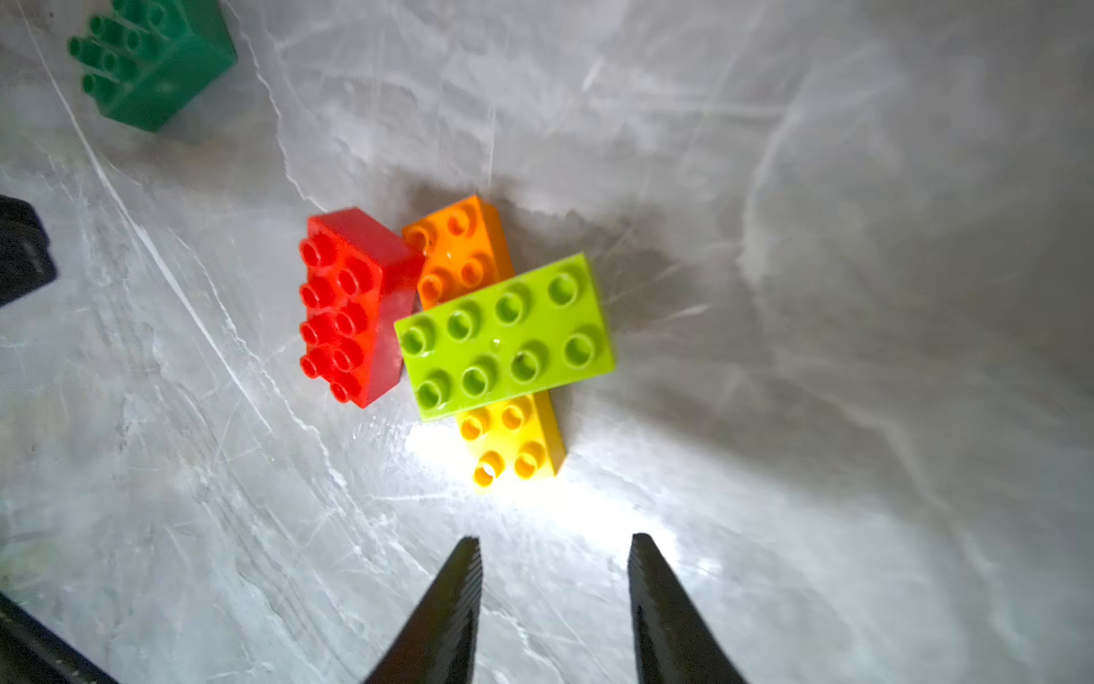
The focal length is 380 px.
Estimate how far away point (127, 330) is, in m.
0.210
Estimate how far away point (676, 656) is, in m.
0.063
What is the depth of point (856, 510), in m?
0.129
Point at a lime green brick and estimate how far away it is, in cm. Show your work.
Position in the image: (518, 338)
Edges: (407, 367), (602, 310)
Apparent size = √((602 - 407)² + (367 - 310)²) = 203 px
True size ≈ 6.4 cm
Distance from the camera = focal length · true size / apparent size = 380 · 6.4 / 203 = 12.0 cm
